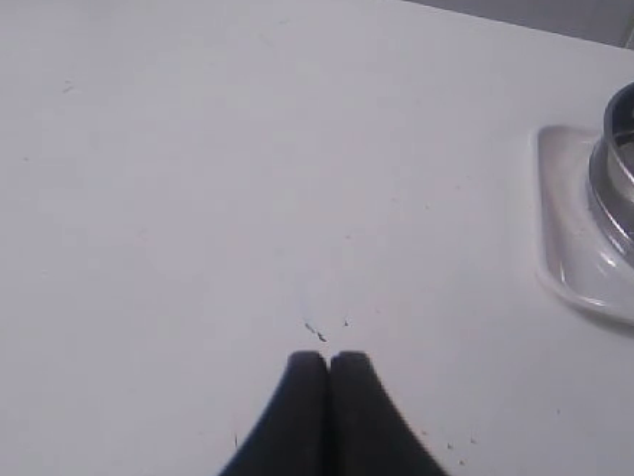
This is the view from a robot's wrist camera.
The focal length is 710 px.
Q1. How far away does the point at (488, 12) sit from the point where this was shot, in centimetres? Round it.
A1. 103 cm

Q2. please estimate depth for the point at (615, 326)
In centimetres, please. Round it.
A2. 37 cm

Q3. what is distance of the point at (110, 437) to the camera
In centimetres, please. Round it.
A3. 28 cm

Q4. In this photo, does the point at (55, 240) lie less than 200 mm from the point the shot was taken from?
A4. no

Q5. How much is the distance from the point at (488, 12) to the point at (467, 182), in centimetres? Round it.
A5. 66 cm

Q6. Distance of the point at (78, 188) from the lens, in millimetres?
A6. 397 mm

